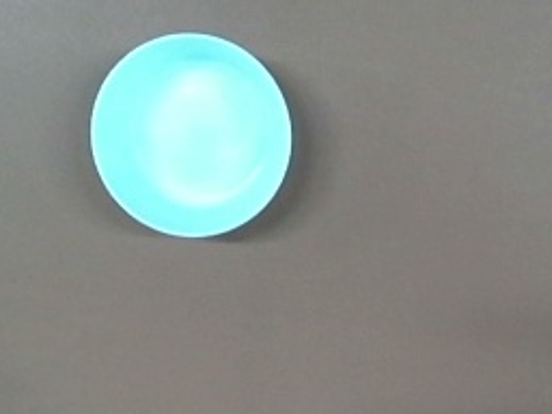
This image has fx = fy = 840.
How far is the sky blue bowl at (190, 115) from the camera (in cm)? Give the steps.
True size ≈ 12.2 cm
Edges: (190, 33), (190, 236)
Size in pixels = 236 - 33 = 203 px
Distance from the camera = focal length × true size / size in pixels = 840 × 12.2 / 203 = 50.5 cm
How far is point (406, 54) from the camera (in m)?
0.53
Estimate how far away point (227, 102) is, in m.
0.53
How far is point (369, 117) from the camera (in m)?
0.54
